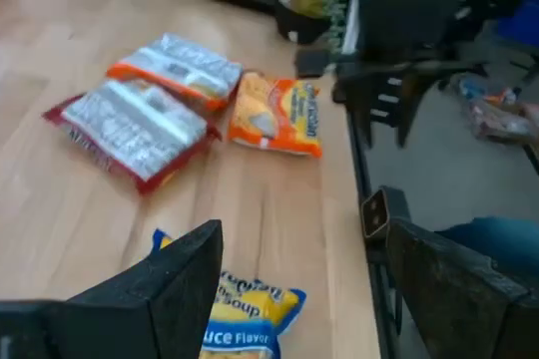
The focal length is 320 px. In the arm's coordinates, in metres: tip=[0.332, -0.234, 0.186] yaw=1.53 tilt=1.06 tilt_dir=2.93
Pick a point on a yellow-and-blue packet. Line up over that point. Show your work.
Yellow-and-blue packet: pixel (246, 318)
Going straight down, the gripper lands at: (235, 339)
Gap right in the image ≈ 0.006 m
Gap up in the image ≈ 0.013 m
Image right, in the arm's axes = (cos(yaw), sin(yaw)) = (cos(1.53), sin(1.53)) = (0.041, 0.999)
Image up, in the arm's axes = (-sin(yaw), cos(yaw)) = (-0.999, 0.041)
Move = gap right × image right + gap up × image up = 0.006 × (0.041, 0.999) + 0.013 × (-0.999, 0.041) = (-0.013, 0.007) m
New position = tip + move = (0.332, -0.234) + (-0.013, 0.007) = (0.319, -0.227) m
Length of the move = √((-0.013)² + 0.007²) = 0.015 m
Already lined up (within 0.02 m)? 0.015 < 0.02, so yes
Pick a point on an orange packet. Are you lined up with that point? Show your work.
Orange packet: pixel (274, 115)
Going straight down, the gripper lands at: (235, 339)
Gap right in the image ≈ 0.028 m
Gap up in the image ≈ 0.245 m
Image right, in the arm's axes = (cos(yaw), sin(yaw)) = (cos(1.53), sin(1.53)) = (0.041, 0.999)
Image up, in the arm's axes = (-sin(yaw), cos(yaw)) = (-0.999, 0.041)
Move = gap right × image right + gap up × image up = 0.028 × (0.041, 0.999) + 0.245 × (-0.999, 0.041) = (-0.244, 0.038) m
New position = tip + move = (0.332, -0.234) + (-0.244, 0.038) = (0.088, -0.196) m
Length of the move = √((-0.244)² + 0.038²) = 0.247 m
Lined up (within 0.02 m)? 0.247 ≥ 0.02, so no
